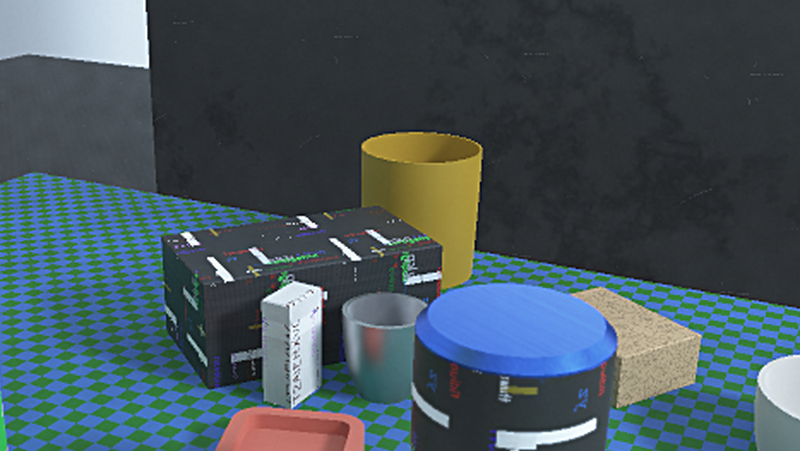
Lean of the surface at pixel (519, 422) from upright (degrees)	0 degrees
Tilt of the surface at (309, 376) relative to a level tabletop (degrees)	90 degrees
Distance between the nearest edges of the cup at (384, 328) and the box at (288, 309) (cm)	1.1 cm
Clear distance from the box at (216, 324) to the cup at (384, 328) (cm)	1.6 cm
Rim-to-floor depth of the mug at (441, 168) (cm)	8.2 cm
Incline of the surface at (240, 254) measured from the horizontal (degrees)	0 degrees
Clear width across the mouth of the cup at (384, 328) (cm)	4.0 cm
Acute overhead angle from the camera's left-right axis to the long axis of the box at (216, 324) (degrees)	28 degrees
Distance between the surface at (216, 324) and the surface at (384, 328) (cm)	9.0 cm
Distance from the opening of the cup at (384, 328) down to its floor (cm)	4.2 cm
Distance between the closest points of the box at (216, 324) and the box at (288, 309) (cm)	0.7 cm
